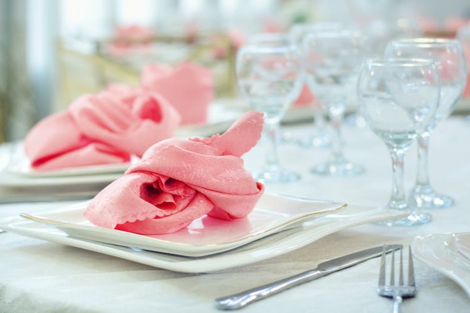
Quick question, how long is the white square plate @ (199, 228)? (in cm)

26.5

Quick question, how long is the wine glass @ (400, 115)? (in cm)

14.7

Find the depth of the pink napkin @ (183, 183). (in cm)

96.4

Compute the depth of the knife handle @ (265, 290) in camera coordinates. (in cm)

86.0

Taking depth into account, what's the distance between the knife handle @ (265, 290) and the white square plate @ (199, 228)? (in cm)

12.4

